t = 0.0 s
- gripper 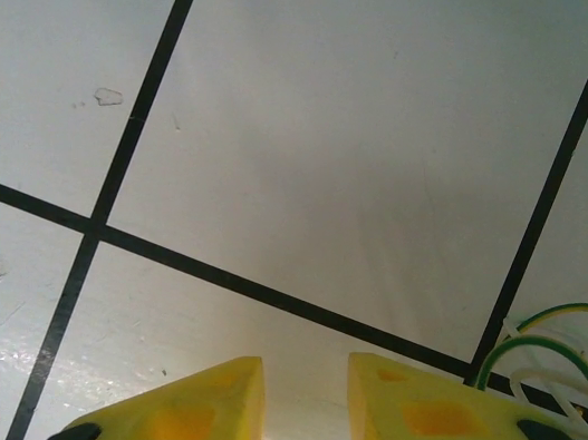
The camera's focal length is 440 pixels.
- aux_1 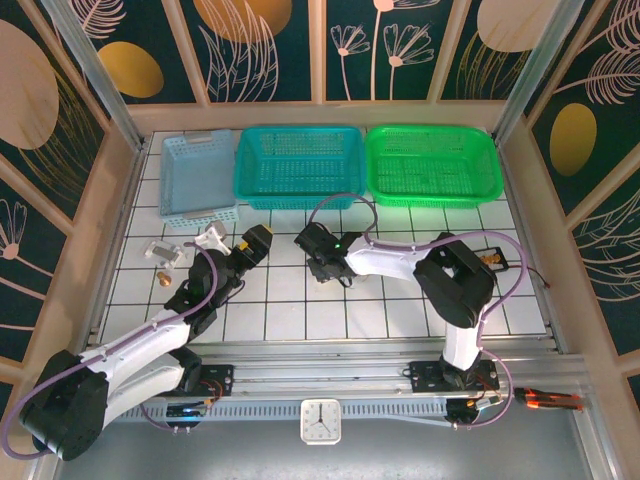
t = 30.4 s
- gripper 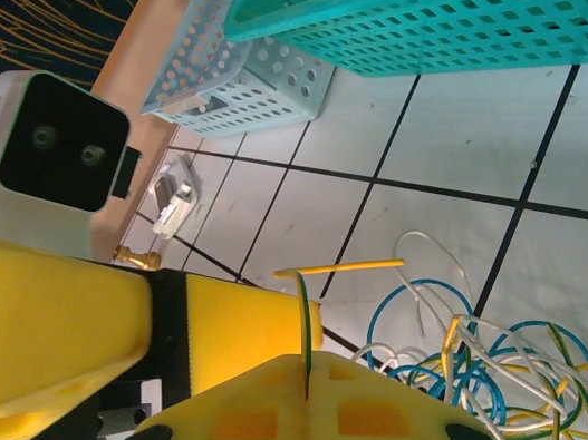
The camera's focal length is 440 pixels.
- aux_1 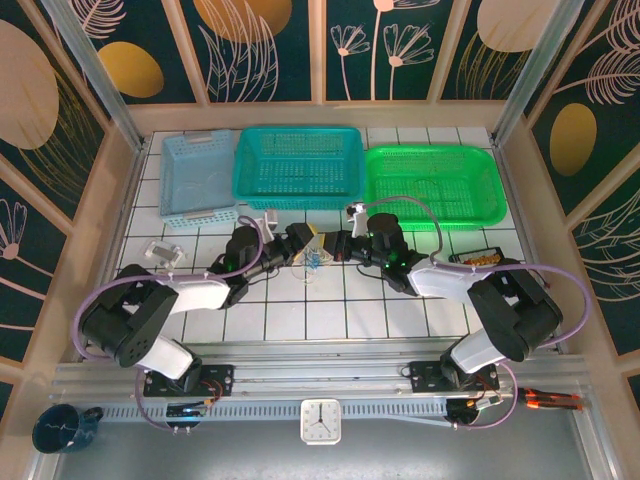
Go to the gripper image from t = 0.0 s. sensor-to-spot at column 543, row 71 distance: 11 cm.
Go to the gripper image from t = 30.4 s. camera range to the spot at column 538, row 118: 22 cm.
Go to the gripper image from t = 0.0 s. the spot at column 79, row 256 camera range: 10 cm.
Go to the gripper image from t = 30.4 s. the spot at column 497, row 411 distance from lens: 18 cm.
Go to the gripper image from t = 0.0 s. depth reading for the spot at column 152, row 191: 10 cm.
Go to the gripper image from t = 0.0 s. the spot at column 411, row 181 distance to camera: 11 cm.
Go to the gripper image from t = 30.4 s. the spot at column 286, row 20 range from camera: 22 cm.
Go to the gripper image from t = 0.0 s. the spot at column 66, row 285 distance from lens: 10 cm.
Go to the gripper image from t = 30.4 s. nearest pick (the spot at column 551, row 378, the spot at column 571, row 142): The spot at column 551, row 378.
